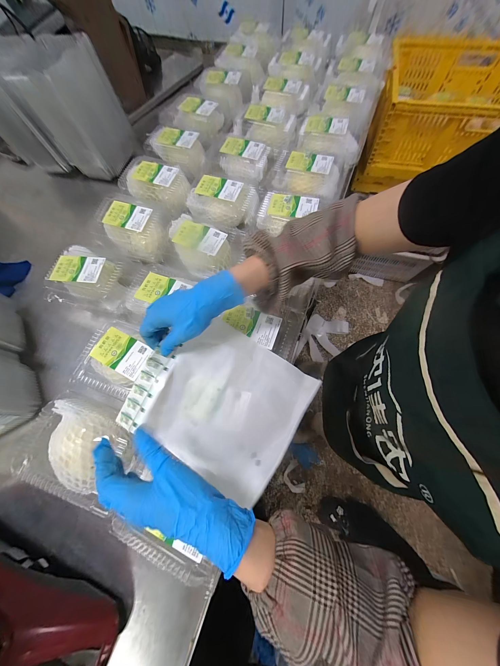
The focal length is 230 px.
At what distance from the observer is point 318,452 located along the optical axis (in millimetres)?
1163

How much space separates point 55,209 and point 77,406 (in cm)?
62.1

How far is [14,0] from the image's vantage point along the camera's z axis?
2.747 ft

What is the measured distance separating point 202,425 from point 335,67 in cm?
102.5

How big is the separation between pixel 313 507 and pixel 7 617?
1123mm

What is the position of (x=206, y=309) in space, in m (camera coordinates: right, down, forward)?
(-0.056, -0.030, 0.288)

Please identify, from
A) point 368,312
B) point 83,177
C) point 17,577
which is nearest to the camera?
point 17,577

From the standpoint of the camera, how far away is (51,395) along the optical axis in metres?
0.470

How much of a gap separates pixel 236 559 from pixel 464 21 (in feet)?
5.092

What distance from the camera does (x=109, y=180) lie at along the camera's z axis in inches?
26.54

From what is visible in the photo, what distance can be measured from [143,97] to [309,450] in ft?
5.521

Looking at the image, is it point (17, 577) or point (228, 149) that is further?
point (228, 149)

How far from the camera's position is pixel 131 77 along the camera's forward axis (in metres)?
0.761

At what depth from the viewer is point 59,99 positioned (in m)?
0.500

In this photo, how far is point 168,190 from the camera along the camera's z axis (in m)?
0.528

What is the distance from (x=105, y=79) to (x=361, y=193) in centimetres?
94.0

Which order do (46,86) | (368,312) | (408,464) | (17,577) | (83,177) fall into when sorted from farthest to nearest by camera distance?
(368,312), (83,177), (46,86), (17,577), (408,464)

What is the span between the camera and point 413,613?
19.4cm

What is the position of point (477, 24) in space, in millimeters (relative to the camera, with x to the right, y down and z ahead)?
(763, -1036, 755)

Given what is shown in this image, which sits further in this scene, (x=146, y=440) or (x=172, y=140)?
(x=172, y=140)

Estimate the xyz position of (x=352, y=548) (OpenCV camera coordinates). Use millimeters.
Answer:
(114, 239, 250)

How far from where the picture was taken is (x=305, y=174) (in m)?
0.516

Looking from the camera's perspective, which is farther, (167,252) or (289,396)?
(167,252)
